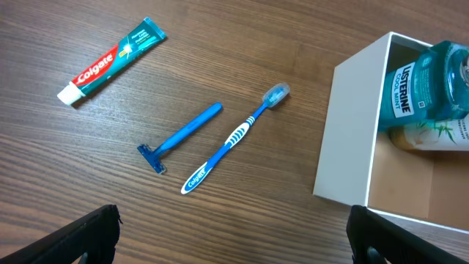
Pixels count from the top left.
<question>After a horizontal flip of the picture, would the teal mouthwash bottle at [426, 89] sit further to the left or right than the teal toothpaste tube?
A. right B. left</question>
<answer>B. left</answer>
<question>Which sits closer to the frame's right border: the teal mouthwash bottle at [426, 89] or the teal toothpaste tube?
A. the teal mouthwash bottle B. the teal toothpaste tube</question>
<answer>A. the teal mouthwash bottle</answer>
